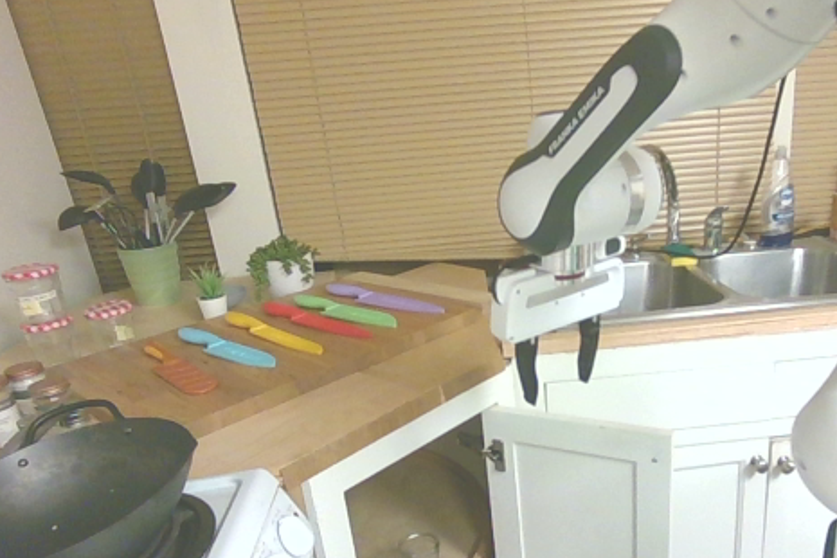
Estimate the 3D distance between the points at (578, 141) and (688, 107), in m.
0.099
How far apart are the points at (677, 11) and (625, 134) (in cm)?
10.0
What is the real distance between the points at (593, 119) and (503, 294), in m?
0.263
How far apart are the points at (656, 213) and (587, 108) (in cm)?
17.6
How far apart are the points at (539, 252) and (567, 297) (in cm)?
16.9
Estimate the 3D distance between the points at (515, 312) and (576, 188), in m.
0.213
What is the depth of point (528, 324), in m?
0.851
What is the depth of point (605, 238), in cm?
74.7
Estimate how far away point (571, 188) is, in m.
0.653
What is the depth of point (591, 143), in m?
0.621
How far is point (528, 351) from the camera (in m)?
0.877
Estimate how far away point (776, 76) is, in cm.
57.5
